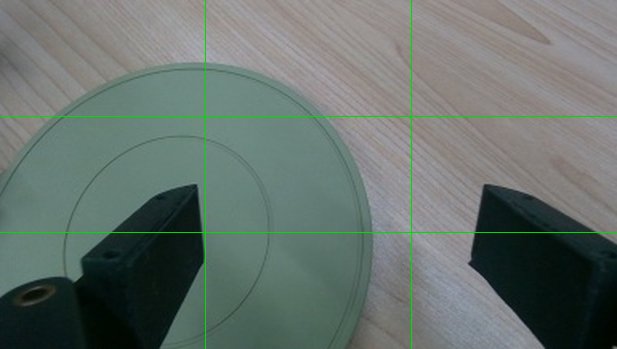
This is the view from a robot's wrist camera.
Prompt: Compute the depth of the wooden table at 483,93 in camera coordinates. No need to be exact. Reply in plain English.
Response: From the lens, the wooden table at 483,93 is about 166 millimeters away.

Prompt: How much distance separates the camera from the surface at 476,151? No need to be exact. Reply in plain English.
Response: From where the picture was taken, the surface at 476,151 is about 157 millimeters away.

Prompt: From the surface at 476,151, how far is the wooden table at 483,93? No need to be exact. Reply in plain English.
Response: The real-world distance between the surface at 476,151 and the wooden table at 483,93 is approximately 30 millimeters.

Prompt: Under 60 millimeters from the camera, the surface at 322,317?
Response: no

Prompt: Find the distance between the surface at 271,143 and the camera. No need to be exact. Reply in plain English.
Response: The depth at the surface at 271,143 is 147 millimeters.

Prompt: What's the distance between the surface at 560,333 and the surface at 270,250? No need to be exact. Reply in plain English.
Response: As the crow flies, the surface at 560,333 to the surface at 270,250 is 92 millimeters.

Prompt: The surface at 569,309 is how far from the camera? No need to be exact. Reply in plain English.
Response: The photo places the surface at 569,309 at a depth of 66 millimeters.

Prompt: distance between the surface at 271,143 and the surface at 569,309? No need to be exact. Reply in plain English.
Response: The segment joining the surface at 271,143 and the surface at 569,309 has a length of 111 millimeters.

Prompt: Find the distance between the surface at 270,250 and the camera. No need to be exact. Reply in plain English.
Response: The surface at 270,250 appears at a camera distance of 133 millimeters.

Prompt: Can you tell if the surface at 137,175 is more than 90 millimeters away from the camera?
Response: yes

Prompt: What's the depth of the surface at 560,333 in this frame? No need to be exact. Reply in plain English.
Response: The surface at 560,333 is at a depth of 69 millimeters.

